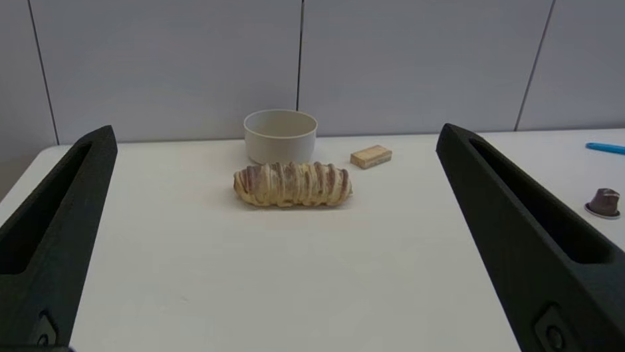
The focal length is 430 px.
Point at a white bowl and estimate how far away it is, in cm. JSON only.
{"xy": [292, 124], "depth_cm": 69.1}
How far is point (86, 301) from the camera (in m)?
0.410
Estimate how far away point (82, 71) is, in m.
0.659
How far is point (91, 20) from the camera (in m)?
0.626
